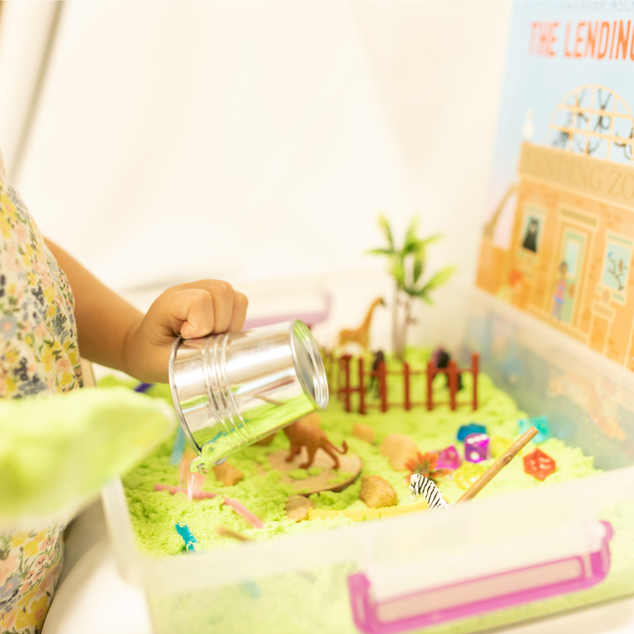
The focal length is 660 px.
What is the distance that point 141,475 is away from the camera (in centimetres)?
60

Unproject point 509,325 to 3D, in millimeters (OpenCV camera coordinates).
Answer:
(236, 10, 811)

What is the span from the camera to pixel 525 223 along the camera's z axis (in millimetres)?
785

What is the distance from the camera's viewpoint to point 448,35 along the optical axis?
0.79 m

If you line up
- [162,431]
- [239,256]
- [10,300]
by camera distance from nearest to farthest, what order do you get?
[162,431] → [10,300] → [239,256]

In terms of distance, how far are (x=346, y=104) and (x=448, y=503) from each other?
59cm

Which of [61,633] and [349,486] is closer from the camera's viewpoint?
[61,633]

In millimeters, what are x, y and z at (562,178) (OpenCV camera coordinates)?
(261, -147, 701)

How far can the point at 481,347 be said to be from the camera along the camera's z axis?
87 centimetres

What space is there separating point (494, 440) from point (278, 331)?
12.6 inches

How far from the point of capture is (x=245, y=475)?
61 centimetres

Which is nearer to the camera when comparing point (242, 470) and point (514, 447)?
point (514, 447)

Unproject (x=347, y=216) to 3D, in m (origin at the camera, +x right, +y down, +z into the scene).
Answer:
(0.05, -0.15, 1.02)

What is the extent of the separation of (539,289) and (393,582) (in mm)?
457

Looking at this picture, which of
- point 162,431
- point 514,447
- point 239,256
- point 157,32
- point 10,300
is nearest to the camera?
point 162,431

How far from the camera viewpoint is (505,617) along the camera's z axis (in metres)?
0.45

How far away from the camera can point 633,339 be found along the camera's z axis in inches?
24.0

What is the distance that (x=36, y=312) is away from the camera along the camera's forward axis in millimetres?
440

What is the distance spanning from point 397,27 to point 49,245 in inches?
18.6

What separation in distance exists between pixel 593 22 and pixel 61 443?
2.00 feet

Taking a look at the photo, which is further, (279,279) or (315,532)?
(279,279)

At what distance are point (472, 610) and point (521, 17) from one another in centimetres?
64

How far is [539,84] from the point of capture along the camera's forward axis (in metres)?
0.74
